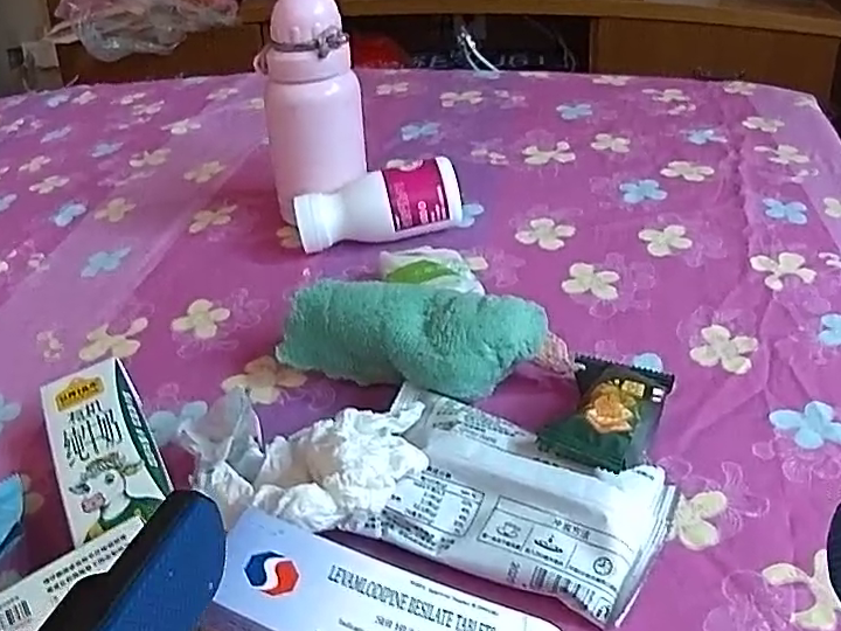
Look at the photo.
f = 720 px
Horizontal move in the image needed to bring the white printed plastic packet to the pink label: left.
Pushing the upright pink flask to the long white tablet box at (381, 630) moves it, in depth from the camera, closer
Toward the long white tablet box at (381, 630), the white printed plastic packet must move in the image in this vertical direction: down.
